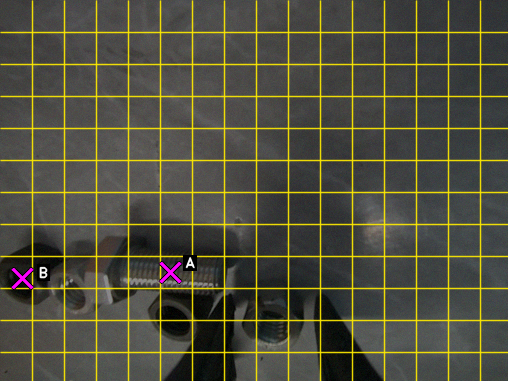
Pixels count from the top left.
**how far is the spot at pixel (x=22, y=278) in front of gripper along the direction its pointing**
14 millimeters

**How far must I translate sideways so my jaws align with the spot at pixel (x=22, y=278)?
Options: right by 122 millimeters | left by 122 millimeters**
left by 122 millimeters

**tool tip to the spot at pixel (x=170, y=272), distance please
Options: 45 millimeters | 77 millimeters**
45 millimeters

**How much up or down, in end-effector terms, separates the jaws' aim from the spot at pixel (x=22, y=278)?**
up by 2 millimeters

